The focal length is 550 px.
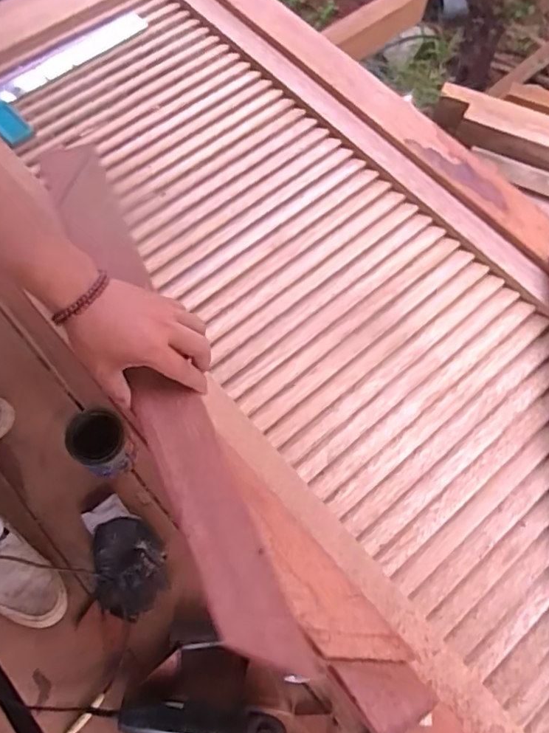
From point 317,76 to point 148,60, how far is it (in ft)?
0.896

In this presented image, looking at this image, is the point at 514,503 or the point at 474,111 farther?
the point at 474,111

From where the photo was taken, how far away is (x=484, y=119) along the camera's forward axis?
82.20 inches

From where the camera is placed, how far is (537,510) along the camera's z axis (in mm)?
611

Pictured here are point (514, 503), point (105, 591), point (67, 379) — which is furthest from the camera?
point (67, 379)

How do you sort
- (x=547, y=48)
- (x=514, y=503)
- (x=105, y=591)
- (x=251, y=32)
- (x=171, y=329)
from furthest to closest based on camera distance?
1. (x=547, y=48)
2. (x=105, y=591)
3. (x=251, y=32)
4. (x=514, y=503)
5. (x=171, y=329)

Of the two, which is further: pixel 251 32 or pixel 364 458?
pixel 251 32

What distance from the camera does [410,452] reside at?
63.8 cm

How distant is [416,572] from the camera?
578mm

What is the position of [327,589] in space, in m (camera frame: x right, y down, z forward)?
(0.052, 0.219, 0.542)

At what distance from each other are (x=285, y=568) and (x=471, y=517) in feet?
0.712

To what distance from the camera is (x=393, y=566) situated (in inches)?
22.87

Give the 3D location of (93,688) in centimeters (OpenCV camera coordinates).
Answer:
(-31.1, 55.1, 93.1)

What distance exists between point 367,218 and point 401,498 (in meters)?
0.379

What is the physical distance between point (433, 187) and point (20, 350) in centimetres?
90.5

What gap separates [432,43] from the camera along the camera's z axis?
95.88 inches

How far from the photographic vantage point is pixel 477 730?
0.516 metres

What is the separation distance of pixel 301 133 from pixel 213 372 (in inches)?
15.83

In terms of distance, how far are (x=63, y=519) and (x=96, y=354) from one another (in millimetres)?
700

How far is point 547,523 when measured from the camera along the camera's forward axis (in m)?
0.605

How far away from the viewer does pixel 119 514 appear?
1.054 metres

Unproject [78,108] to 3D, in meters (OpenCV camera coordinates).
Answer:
(-0.296, -0.390, 0.821)

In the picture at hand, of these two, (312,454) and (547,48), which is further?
(547,48)
